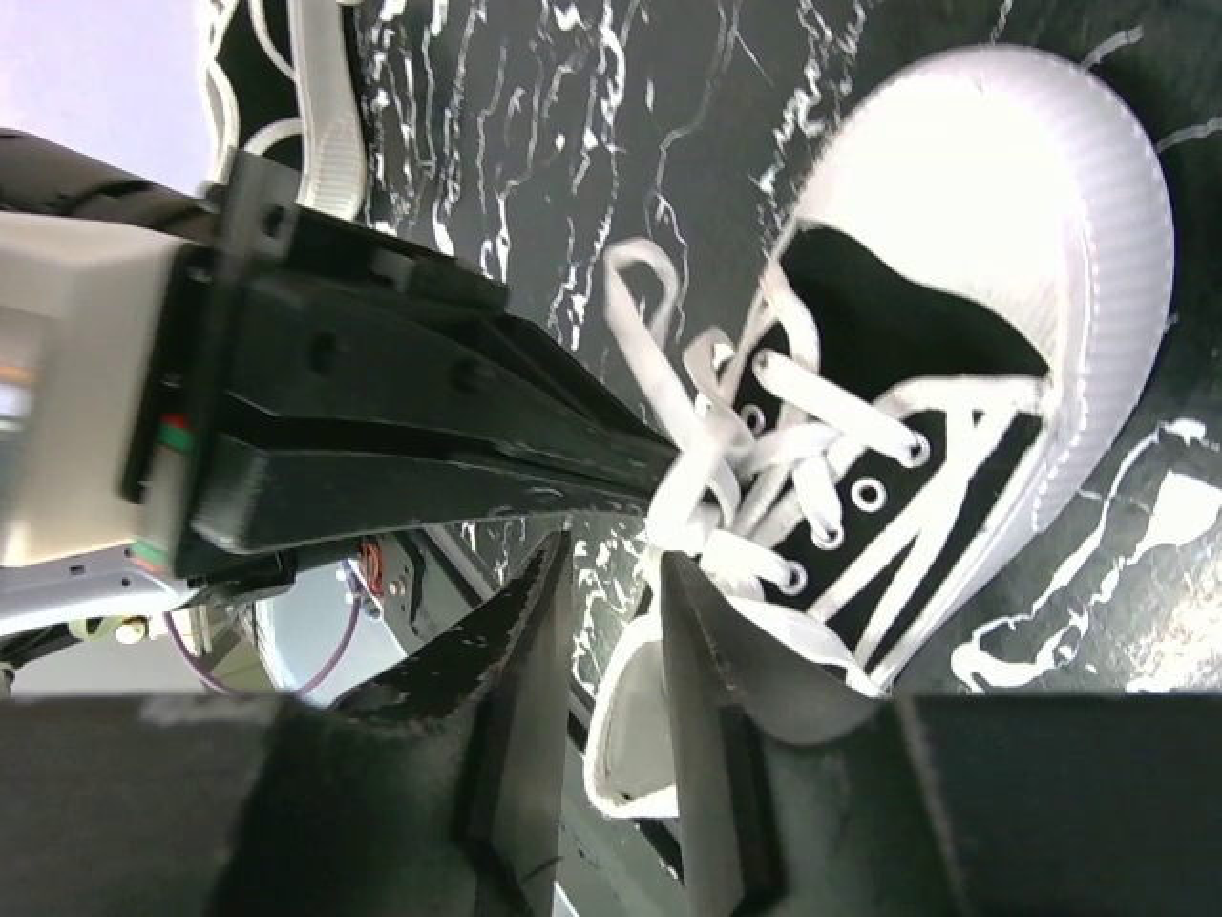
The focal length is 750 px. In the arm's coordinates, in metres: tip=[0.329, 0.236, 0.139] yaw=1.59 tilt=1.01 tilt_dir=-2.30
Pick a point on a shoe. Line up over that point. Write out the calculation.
Shoe: pixel (273, 56)
Spot straight below the gripper: (819, 495)
Offset right in the picture: about -0.379 m
Offset up in the picture: about 0.179 m
Picture right, in the arm's axes = (cos(yaw), sin(yaw)) = (cos(1.59), sin(1.59)) = (-0.019, 1.000)
Picture up, in the arm's axes = (-sin(yaw), cos(yaw)) = (-1.000, -0.019)
Move = offset right * picture right + offset up * picture up = -0.379 * (-0.019, 1.000) + 0.179 * (-1.000, -0.019) = (-0.172, -0.382) m
New position = tip + move = (0.329, 0.236) + (-0.172, -0.382) = (0.157, -0.146) m
Distance to move = sqrt((-0.172)^2 + (-0.382)^2) = 0.419 m
Lined up to begin with (within 0.02 m)? 0.419 >= 0.02, so no
